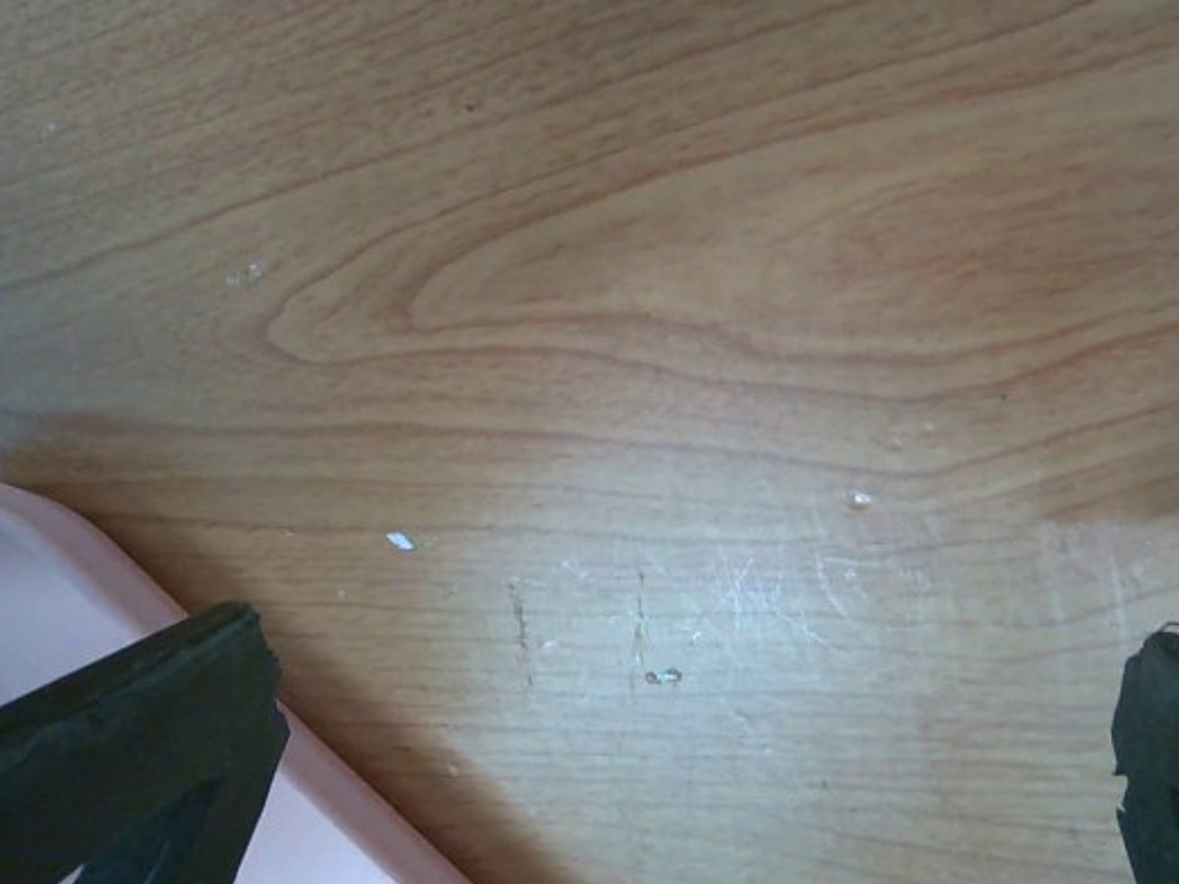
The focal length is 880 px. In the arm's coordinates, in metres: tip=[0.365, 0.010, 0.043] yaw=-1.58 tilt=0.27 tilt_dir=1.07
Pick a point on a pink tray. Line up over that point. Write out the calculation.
Pink tray: at (59, 597)
Going straight down, the gripper lands at: (761, 526)
Gap right in the image ≈ -0.127 m
Gap up in the image ≈ -0.029 m
Image right, in the arm's axes = (cos(yaw), sin(yaw)) = (cos(-1.58), sin(-1.58)) = (-0.009, -1.000)
Image up, in the arm's axes = (-sin(yaw), cos(yaw)) = (1.000, -0.009)
Move = gap right × image right + gap up × image up = -0.127 × (-0.009, -1.000) + (-0.029) × (1.000, -0.009) = (-0.028, 0.127) m
Target = tip + move = (0.365, 0.010) + (-0.028, 0.127) = (0.337, 0.137) m
Length of the move = √((-0.028)² + 0.127²) = 0.130 m
Already lined up (within 0.02 m)? 0.130 ≥ 0.02, so no
